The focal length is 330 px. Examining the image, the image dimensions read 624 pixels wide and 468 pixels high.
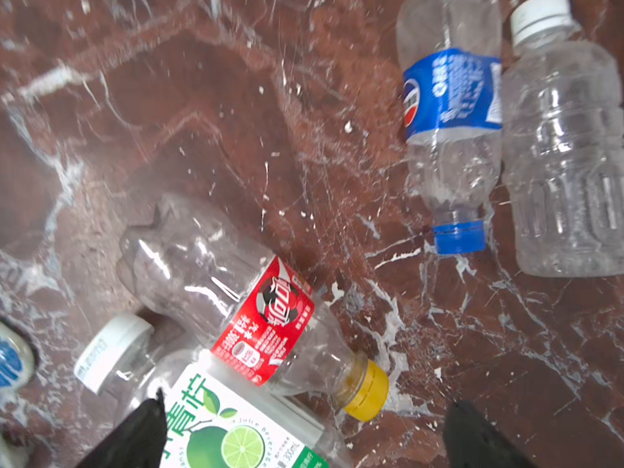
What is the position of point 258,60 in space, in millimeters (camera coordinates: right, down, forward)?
(-38, -112, 226)

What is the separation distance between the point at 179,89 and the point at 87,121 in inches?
2.41

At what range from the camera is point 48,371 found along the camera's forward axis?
0.667ft

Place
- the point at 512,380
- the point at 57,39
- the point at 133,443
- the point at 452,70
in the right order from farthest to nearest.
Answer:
the point at 512,380, the point at 57,39, the point at 452,70, the point at 133,443

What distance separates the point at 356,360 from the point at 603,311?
20.1 centimetres

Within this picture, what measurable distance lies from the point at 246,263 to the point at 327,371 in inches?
2.69

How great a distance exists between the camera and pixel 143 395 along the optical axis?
0.173 metres

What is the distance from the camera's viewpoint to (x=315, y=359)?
0.171 meters

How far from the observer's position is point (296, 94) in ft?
0.750

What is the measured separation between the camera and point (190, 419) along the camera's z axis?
0.174 metres

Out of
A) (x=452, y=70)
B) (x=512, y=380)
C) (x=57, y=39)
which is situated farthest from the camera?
(x=512, y=380)

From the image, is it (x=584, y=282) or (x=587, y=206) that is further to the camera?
(x=584, y=282)

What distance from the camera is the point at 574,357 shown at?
251 millimetres

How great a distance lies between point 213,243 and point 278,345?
0.195ft

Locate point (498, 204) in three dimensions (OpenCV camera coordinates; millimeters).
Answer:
(135, -20, 246)

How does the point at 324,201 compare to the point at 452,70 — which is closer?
the point at 452,70

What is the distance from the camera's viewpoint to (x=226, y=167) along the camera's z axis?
0.725ft

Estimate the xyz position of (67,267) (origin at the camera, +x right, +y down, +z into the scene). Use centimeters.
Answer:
(-15.5, 2.0, 20.6)

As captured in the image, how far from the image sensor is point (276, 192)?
0.225 meters

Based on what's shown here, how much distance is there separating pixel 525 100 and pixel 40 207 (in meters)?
0.308

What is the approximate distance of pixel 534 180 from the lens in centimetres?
20.6

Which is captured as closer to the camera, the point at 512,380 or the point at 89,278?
the point at 89,278

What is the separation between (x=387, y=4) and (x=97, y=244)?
25.3cm
